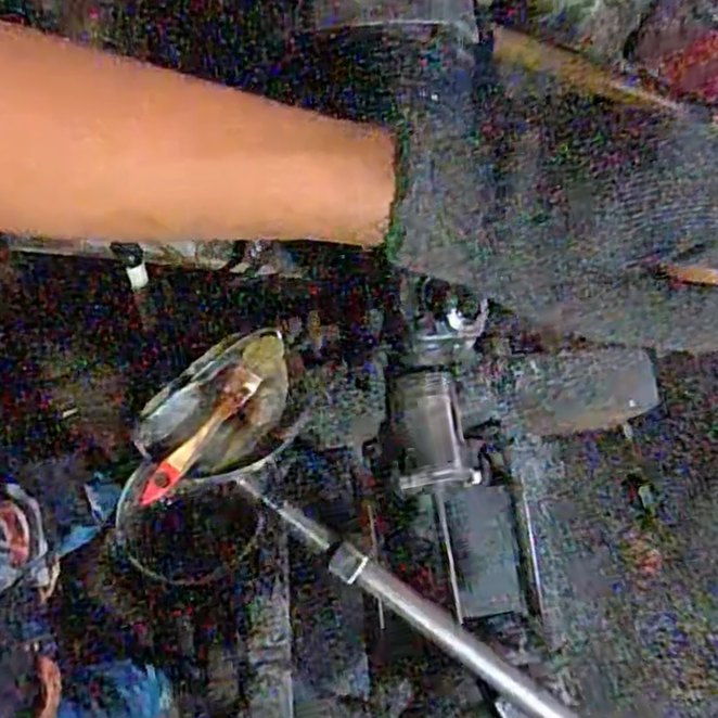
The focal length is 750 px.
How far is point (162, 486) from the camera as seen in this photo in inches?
23.95

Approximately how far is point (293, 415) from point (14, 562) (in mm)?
249

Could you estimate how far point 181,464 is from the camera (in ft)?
2.00

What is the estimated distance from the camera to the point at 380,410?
2.175ft

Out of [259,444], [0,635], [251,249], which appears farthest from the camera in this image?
[251,249]

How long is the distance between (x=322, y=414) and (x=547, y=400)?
0.20m

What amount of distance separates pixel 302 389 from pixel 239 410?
57 mm

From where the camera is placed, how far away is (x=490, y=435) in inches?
26.85

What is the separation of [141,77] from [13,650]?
339 millimetres

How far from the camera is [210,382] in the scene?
2.148ft

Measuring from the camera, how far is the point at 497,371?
2.206 ft

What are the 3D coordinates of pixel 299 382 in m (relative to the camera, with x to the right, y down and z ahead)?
(-0.052, 0.021, 0.660)

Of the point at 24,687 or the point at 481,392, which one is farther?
the point at 481,392

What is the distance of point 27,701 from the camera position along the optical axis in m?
0.45

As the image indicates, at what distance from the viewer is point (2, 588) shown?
0.44 metres

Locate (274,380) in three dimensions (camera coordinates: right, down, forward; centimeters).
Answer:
(-7.3, 1.8, 65.3)

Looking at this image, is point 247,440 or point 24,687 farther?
point 247,440

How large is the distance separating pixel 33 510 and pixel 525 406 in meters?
0.41

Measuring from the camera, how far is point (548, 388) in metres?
0.69

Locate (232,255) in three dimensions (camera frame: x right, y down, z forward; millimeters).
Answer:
(-133, -109, 789)

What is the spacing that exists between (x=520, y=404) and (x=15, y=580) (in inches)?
16.85

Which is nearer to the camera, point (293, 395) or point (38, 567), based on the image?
point (38, 567)

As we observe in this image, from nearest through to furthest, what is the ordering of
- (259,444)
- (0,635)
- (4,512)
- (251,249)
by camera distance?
(0,635)
(4,512)
(259,444)
(251,249)
